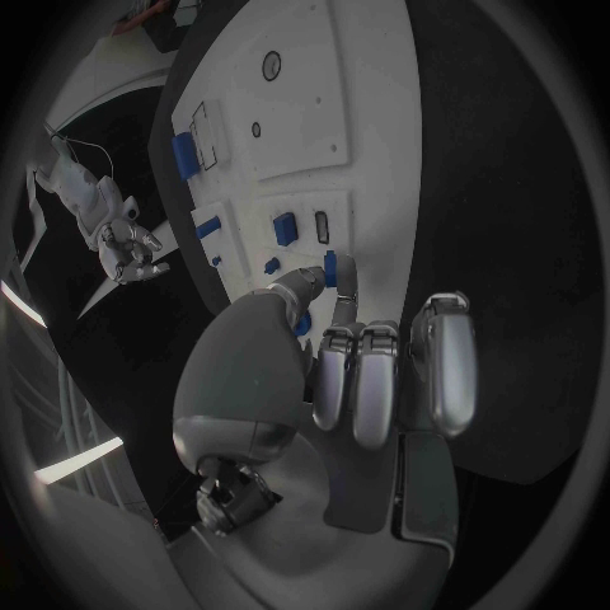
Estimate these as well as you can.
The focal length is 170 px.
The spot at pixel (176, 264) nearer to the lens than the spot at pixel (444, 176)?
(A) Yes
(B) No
(B)
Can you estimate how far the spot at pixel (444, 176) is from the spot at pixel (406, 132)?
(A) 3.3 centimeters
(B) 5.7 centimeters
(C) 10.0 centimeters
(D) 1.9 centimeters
(A)
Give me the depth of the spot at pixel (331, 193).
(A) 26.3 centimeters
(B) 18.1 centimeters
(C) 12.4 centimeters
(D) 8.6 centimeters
(C)
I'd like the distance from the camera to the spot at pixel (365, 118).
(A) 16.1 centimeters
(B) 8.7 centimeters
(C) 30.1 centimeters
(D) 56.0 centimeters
(B)
